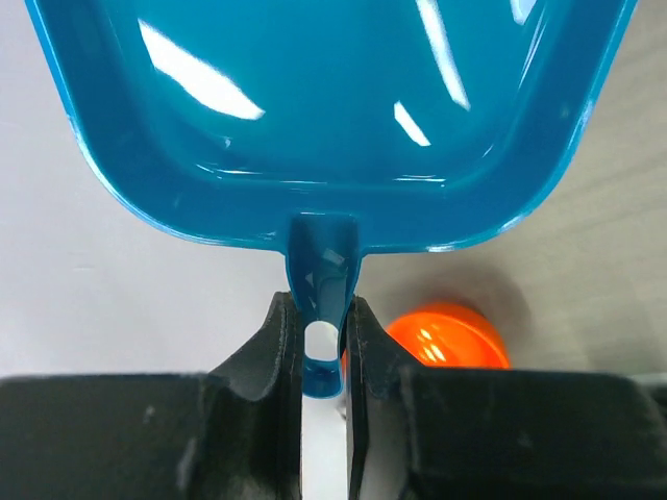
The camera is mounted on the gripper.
### Which of the dustpan at (334, 115) and the spot at pixel (514, 269) is at the greater distance from the camera?
The spot at pixel (514, 269).

### Does the gap between the lens and the spot at pixel (367, 223) exceed 5 centimetres? Write 1 for yes and 0 for no.
1

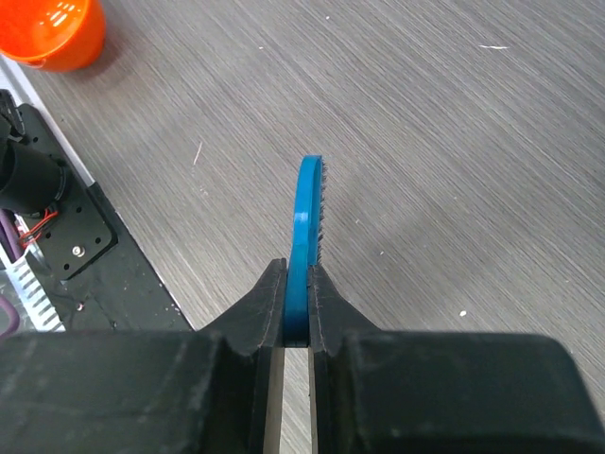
### Which of the spot at pixel (426, 196) and the blue brush at (307, 203) is at the greater distance from the camera?
The spot at pixel (426, 196).

### Does the gap between the lens and the spot at pixel (91, 280) exceed 51 centimetres? Write 1 for yes and 0 for no.
0

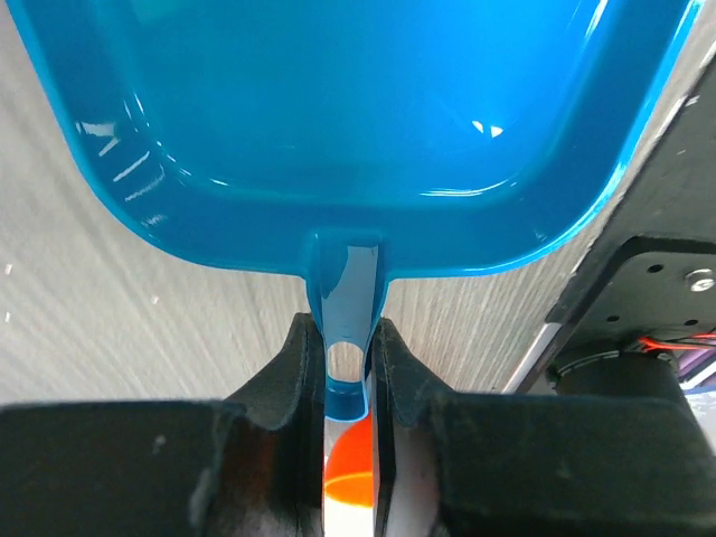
### Which of the spot at pixel (13, 288) and the blue dustpan at (336, 112) is at the greater distance from the camera?
The spot at pixel (13, 288).

### Does the gap between the lens and the spot at pixel (508, 64) exceed 20 centimetres? Write 1 for yes and 0 for no.
0

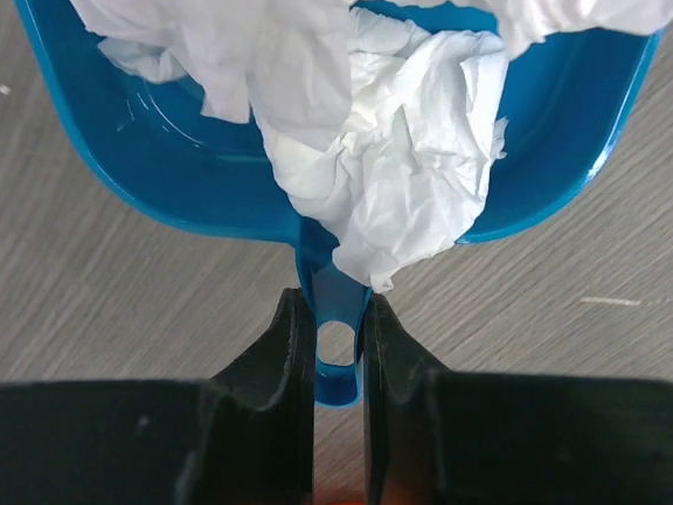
### Which of the spot at pixel (275, 277) and the spot at pixel (514, 96) is at the greater distance from the camera?
The spot at pixel (275, 277).

### Does the gap between the lens and the blue dustpan at (151, 163) exceed 30 centimetres? Write 1 for yes and 0 for no.
0

